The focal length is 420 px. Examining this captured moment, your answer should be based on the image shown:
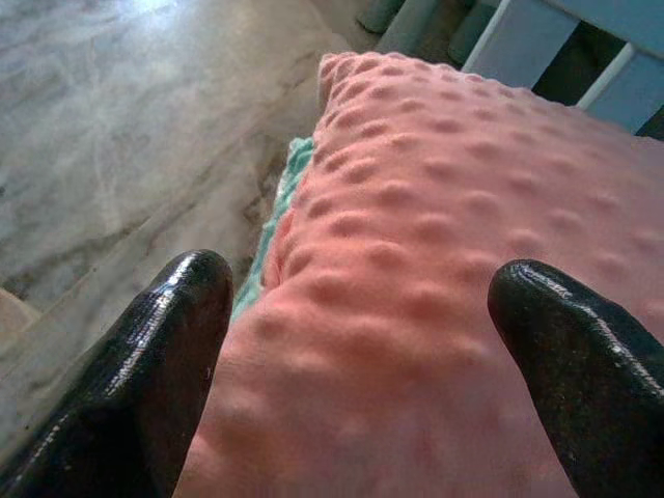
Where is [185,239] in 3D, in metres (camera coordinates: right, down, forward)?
(-0.212, -0.013, 0.590)

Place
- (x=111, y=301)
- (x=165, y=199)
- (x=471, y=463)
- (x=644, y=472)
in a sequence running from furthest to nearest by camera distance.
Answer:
(x=165, y=199), (x=111, y=301), (x=471, y=463), (x=644, y=472)

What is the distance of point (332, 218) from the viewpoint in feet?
0.531

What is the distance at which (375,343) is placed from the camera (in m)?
0.115

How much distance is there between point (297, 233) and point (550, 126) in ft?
0.391

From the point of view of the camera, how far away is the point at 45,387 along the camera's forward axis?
1.518 feet

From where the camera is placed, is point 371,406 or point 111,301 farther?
point 111,301

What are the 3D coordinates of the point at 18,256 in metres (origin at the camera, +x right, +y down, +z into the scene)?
(-0.391, 0.010, 0.513)

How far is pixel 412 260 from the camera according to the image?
0.131 meters

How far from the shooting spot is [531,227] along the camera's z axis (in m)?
0.139

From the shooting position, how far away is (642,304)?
0.417 feet

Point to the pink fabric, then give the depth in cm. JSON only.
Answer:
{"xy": [415, 259], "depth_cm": 13.2}

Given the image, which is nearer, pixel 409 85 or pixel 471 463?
pixel 471 463

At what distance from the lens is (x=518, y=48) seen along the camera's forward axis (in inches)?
10.33

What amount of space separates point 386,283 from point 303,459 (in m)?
0.053

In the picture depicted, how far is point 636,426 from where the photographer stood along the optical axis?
0.061 m

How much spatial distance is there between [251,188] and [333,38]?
46.9cm

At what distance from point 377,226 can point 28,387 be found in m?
0.497
